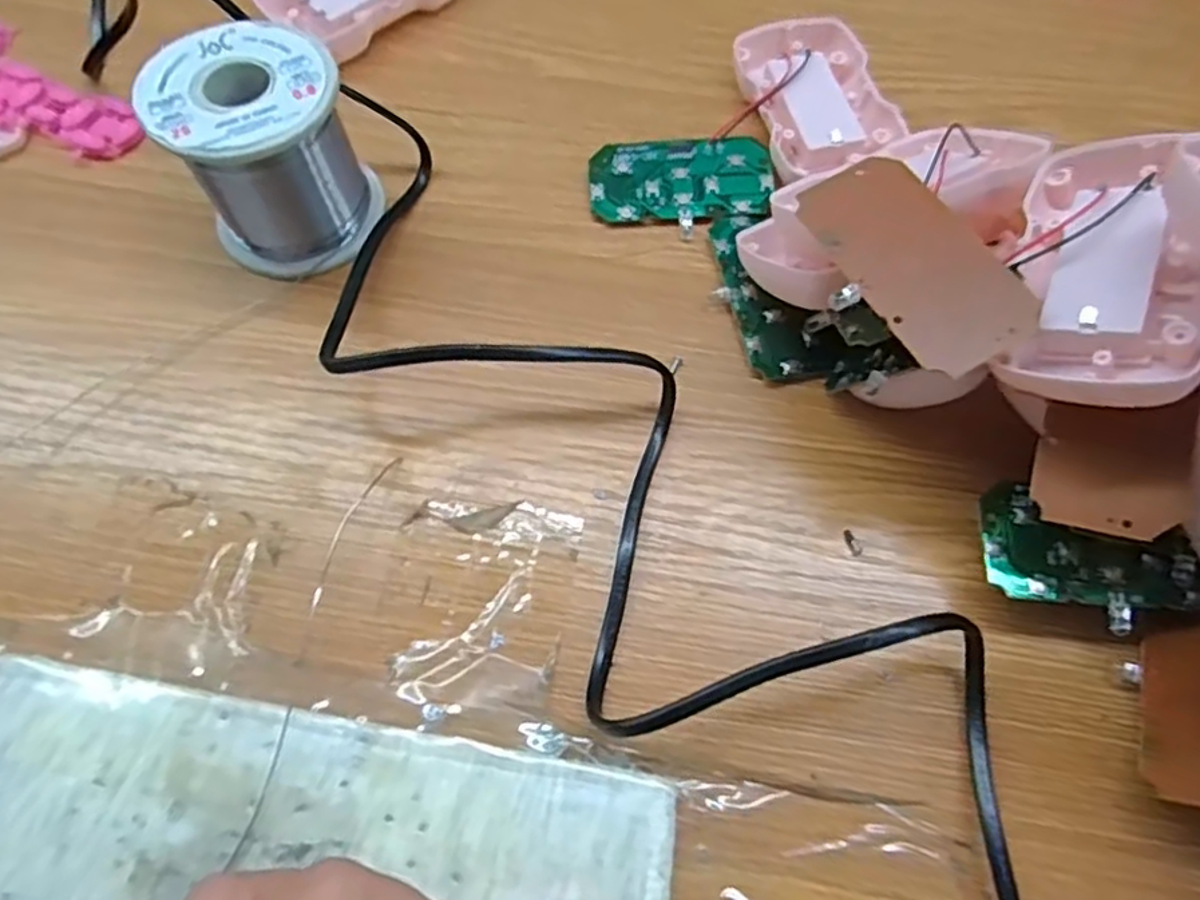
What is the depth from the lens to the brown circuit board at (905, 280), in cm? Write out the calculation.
Edge pixels: (841, 171), (1000, 355)
Physical span across the line of sight ≈ 6.9 cm
Apparent span = √((1000 − 841)² + (355 − 171)²) = 243 px
Focal length ≈ 810 px
Depth = focal length × physical span ÷ apparent span = 810 × 6.9 ÷ 243 = 23.0 cm
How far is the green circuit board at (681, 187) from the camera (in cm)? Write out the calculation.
Edge pixels: (588, 190), (774, 179)
Physical span across the line of sight ≈ 7.5 cm
Apparent span = √((774 − 588)² + (190 − 179)²) = 186 px
Depth = focal length × physical span ÷ apparent span = 810 × 7.5 ÷ 186 = 32.7 cm
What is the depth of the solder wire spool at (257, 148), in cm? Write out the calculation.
Edge pixels: (193, 32), (350, 260)
Physical span across the line of sight ≈ 10.0 cm
Apparent span = √((350 − 193)² + (260 − 32)²) = 277 px
Depth = focal length × physical span ÷ apparent span = 810 × 10.0 ÷ 277 = 29.2 cm
